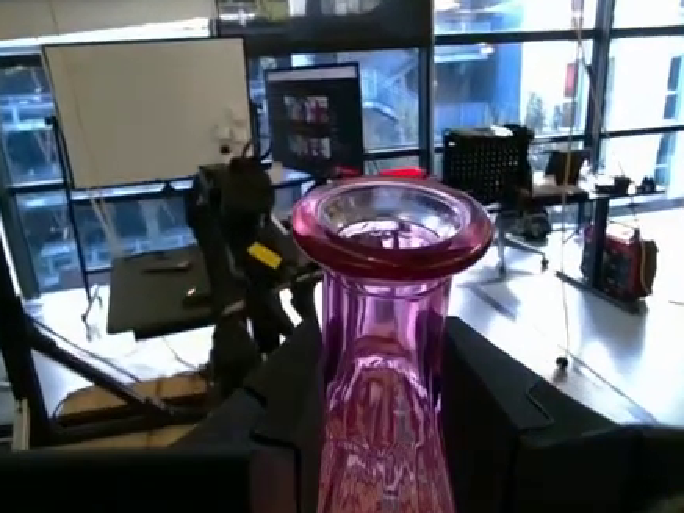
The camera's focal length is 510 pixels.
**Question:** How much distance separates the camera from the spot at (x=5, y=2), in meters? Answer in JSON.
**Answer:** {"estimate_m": 3.029}

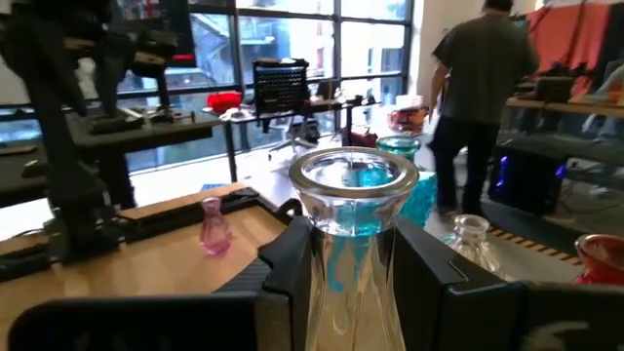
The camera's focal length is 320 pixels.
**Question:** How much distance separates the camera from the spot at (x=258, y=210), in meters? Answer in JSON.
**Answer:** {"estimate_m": 0.801}

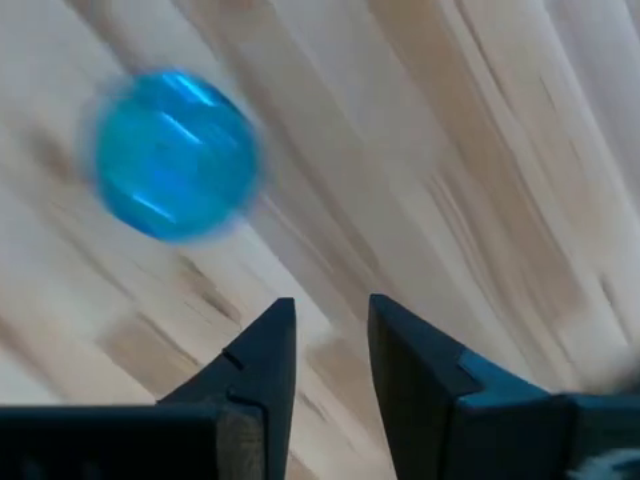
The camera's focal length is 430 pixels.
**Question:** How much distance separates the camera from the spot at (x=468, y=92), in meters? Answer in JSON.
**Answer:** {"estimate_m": 0.275}

